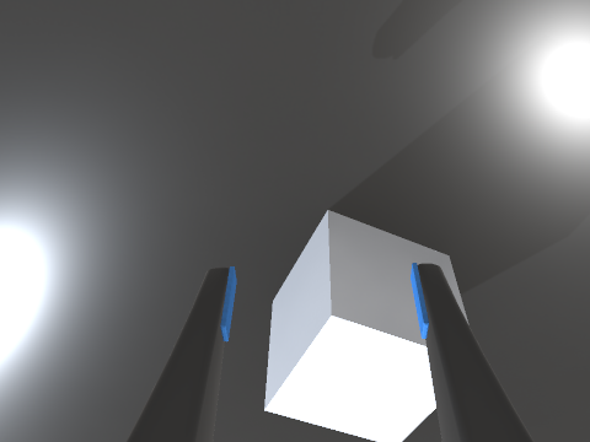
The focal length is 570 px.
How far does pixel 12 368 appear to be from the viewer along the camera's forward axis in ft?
0.666

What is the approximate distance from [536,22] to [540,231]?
0.198ft

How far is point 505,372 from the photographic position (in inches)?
7.80

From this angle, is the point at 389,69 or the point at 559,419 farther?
the point at 559,419

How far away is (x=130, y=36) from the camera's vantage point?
129 millimetres

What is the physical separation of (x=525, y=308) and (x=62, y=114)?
145mm

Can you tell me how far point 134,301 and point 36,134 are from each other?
0.200 ft

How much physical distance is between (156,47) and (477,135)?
80 mm

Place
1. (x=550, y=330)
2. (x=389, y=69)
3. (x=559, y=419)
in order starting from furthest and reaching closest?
(x=559, y=419), (x=550, y=330), (x=389, y=69)

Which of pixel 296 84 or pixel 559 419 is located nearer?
pixel 296 84

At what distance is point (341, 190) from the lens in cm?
15.3

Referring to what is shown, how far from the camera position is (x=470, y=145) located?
14.4cm

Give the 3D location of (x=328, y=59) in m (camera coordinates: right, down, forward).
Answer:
(0.008, -0.037, 0.131)

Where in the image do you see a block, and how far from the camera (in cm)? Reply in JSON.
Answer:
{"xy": [353, 334], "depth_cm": 13.0}

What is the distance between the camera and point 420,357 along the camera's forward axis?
134 mm

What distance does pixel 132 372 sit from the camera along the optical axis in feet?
0.666

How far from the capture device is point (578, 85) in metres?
0.133

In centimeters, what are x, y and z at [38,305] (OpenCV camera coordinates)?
(-8.1, 2.7, 18.3)
